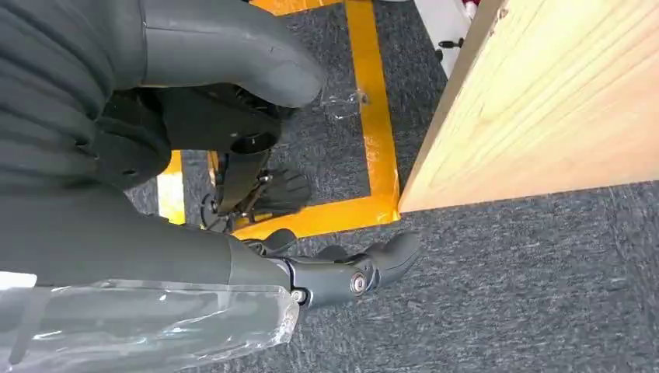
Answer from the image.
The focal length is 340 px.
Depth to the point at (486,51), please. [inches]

5.2in.

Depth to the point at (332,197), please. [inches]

27.8in.

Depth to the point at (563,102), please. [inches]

7.6in.

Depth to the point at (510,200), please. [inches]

26.0in.

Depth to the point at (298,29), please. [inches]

30.8in.

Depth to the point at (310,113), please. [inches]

29.3in.

